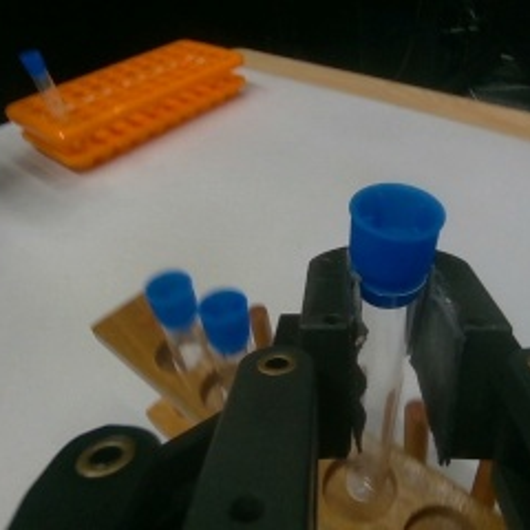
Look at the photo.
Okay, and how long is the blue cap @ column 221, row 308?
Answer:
2.2 cm
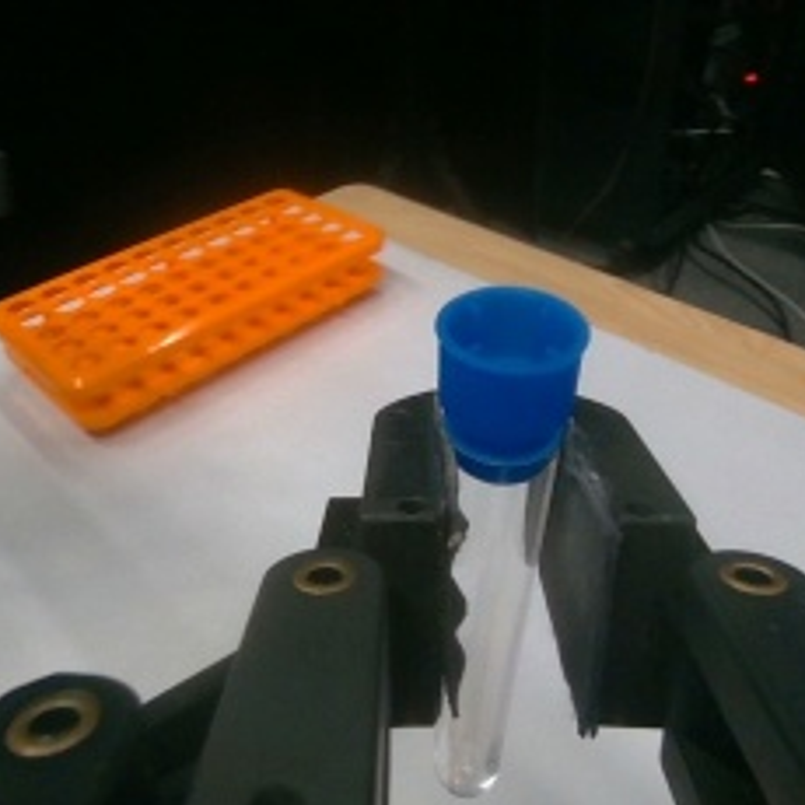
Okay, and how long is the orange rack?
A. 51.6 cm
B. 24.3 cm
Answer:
B
